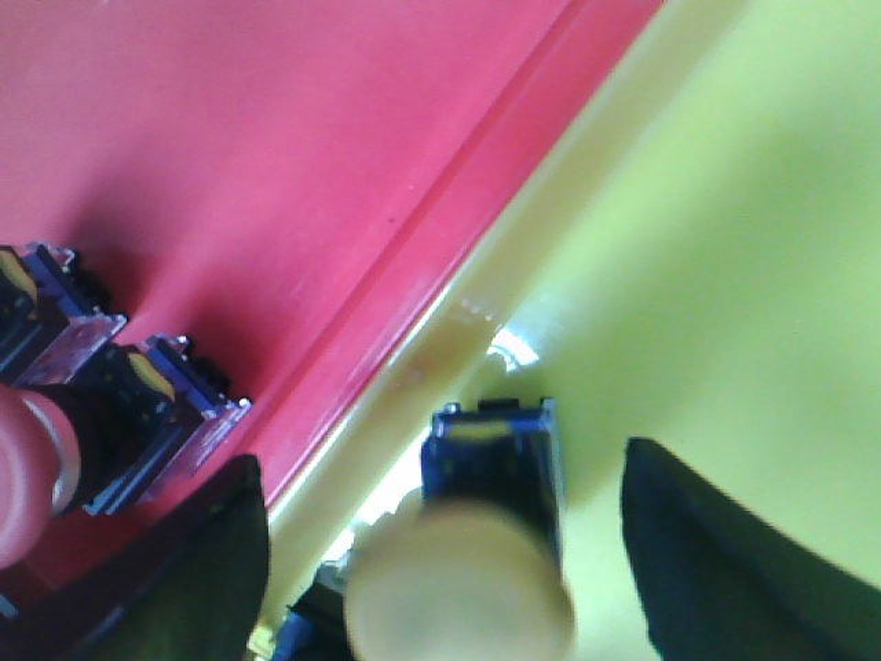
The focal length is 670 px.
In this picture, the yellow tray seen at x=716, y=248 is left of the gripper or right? I'm going with right.
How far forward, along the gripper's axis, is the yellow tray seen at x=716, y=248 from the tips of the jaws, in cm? 6.4 cm from the fingertips.
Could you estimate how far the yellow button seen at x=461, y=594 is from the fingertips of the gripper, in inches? I estimate 0.7 in.
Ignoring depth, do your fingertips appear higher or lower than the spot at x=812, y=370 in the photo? The fingertips are lower in the photo.
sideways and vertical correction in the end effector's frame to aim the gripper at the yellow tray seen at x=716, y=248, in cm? Shift 6.7 cm right and 2.8 cm up.
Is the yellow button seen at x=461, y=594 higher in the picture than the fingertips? No.
